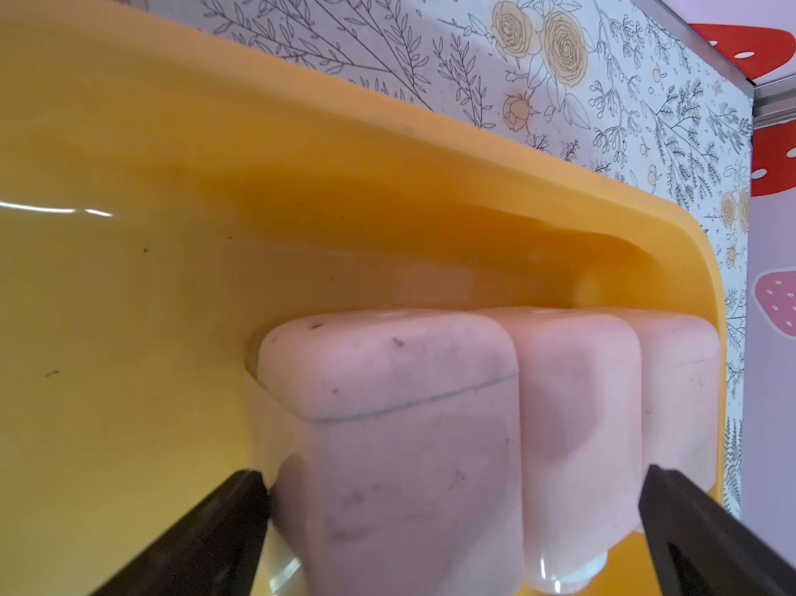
Input: Give the along-axis distance from the fingertip plane to the yellow tray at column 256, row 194.
Output: Approximately 5.4 centimeters.
Input: Please say if the yellow tray is on the left or right of the tool.
Output: My answer: left.
Input: on the wrist cam picture how far up or down is the yellow tray from where the fingers aim
Output: Roughly 5.4 centimeters up.
